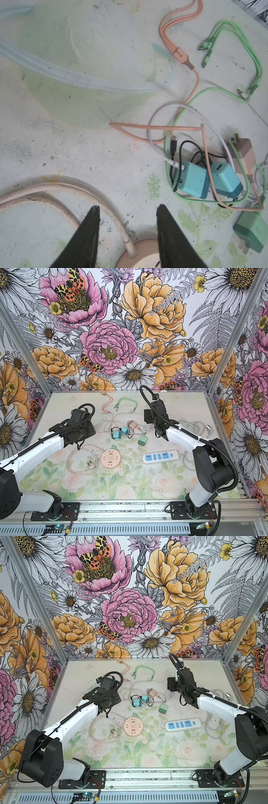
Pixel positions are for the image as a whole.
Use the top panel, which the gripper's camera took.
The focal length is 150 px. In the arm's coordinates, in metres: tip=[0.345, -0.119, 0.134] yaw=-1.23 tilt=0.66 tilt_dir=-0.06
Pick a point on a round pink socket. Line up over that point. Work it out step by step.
Round pink socket: pixel (140, 255)
Going straight down, the gripper lands at: (102, 180)
Gap right in the image ≈ 0.048 m
Gap up in the image ≈ -0.086 m
Image right, in the arm's axes = (cos(yaw), sin(yaw)) = (cos(-1.23), sin(-1.23)) = (0.334, -0.942)
Image up, in the arm's axes = (-sin(yaw), cos(yaw)) = (0.942, 0.334)
Move = gap right × image right + gap up × image up = 0.048 × (0.334, -0.942) + (-0.086) × (0.942, 0.334) = (-0.065, -0.074) m
Target = tip + move = (0.345, -0.119) + (-0.065, -0.074) = (0.280, -0.193) m
Distance to move = √((-0.065)² + (-0.074)²) = 0.098 m
Already lined up (within 0.02 m)? 0.098 ≥ 0.02, so no
